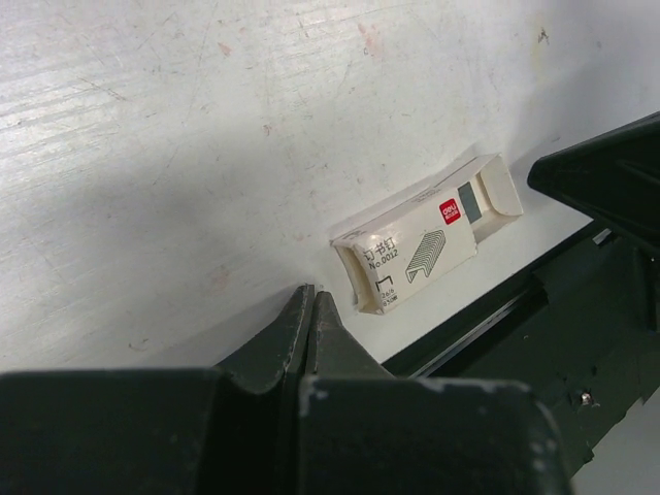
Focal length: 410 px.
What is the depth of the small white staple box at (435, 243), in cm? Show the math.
Actual span ≈ 3.2 cm
Edges: (408, 200), (452, 268)
Span in the image = sqrt((452 - 408)^2 + (268 - 200)^2) = 81 px
Depth = focal length * actual span / span in the image = 410 * 3.2 / 81 = 16.2 cm
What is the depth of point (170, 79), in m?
0.12
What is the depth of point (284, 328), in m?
0.10
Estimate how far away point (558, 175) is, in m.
0.17
